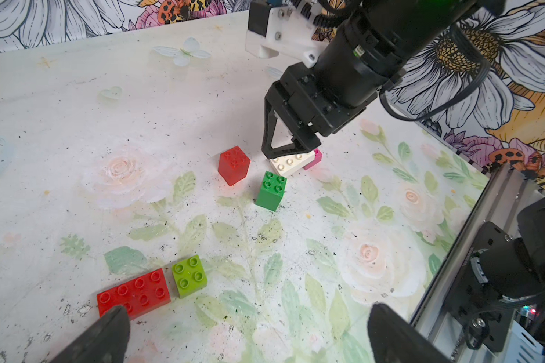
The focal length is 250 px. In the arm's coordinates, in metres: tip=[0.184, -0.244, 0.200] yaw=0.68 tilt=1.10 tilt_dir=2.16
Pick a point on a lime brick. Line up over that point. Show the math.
Lime brick: pixel (190, 275)
Spot straight below the gripper: (218, 350)
Gap right in the image: about -0.036 m
Gap up in the image: about 0.062 m
Image right, in the arm's axes = (cos(yaw), sin(yaw)) = (cos(0.68), sin(0.68)) = (0.778, 0.629)
Image up, in the arm's axes = (-sin(yaw), cos(yaw)) = (-0.629, 0.778)
Move = gap right * image right + gap up * image up = -0.036 * (0.778, 0.629) + 0.062 * (-0.629, 0.778) = (-0.067, 0.026) m
New position = tip + move = (0.184, -0.244) + (-0.067, 0.026) = (0.117, -0.218) m
Length of the move = sqrt((-0.067)^2 + 0.026^2) = 0.072 m
Lined up before the move (within 0.02 m)? 0.072 >= 0.02, so no
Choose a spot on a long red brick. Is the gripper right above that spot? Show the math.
Long red brick: pixel (135, 292)
Spot straight below the gripper: (218, 350)
Gap right in the image: about -0.086 m
Gap up in the image: about 0.044 m
Image right, in the arm's axes = (cos(yaw), sin(yaw)) = (cos(0.68), sin(0.68)) = (0.778, 0.629)
Image up, in the arm's axes = (-sin(yaw), cos(yaw)) = (-0.629, 0.778)
Move = gap right * image right + gap up * image up = -0.086 * (0.778, 0.629) + 0.044 * (-0.629, 0.778) = (-0.095, -0.020) m
New position = tip + move = (0.184, -0.244) + (-0.095, -0.020) = (0.089, -0.264) m
Length of the move = sqrt((-0.095)^2 + (-0.020)^2) = 0.097 m
Lined up (within 0.02 m)? 0.097 >= 0.02, so no
